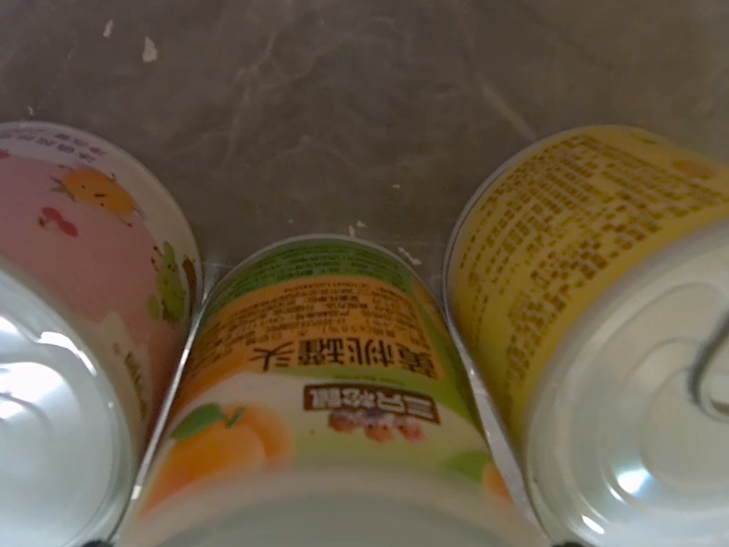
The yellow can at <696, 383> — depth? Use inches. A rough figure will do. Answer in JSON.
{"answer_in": 4}

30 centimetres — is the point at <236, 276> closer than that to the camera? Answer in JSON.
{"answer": true}

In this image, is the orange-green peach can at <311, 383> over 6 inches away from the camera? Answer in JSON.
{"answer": false}

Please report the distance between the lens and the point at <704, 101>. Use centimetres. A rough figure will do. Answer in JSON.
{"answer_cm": 14}

